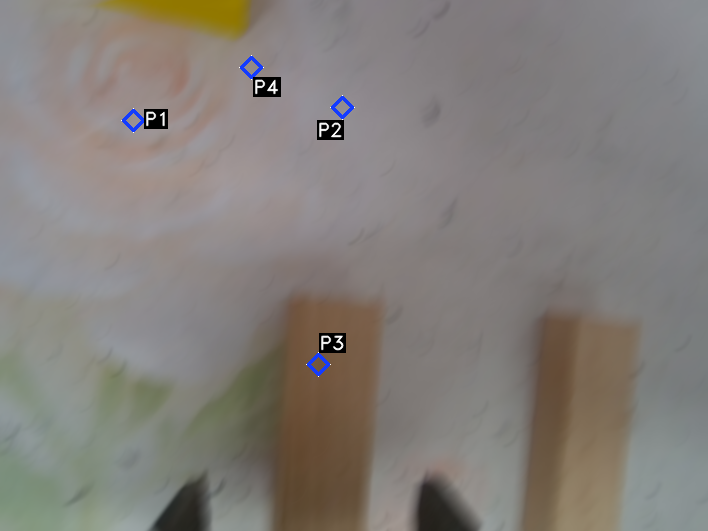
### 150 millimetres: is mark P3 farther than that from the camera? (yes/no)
no

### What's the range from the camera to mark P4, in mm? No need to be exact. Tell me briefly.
117 millimetres or so.

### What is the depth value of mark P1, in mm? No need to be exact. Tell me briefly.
It's 107 millimetres away.

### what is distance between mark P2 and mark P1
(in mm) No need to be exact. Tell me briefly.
That's roughly 60 millimetres.

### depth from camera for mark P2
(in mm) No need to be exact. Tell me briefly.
It's roughly 126 millimetres from the lens.

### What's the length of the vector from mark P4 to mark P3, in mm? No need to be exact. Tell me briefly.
Best guess: 81 millimetres.

